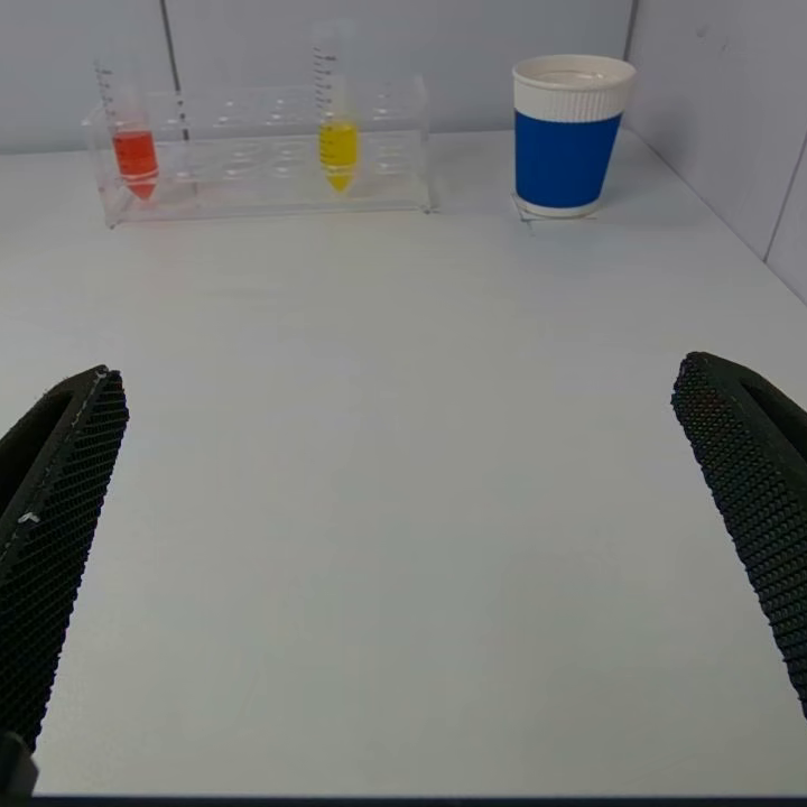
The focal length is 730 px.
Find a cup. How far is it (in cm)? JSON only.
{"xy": [569, 87], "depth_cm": 44.1}
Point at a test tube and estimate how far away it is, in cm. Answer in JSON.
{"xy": [335, 82], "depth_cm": 48.7}
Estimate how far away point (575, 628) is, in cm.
24.8
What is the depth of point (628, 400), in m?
0.342
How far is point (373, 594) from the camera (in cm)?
26.3
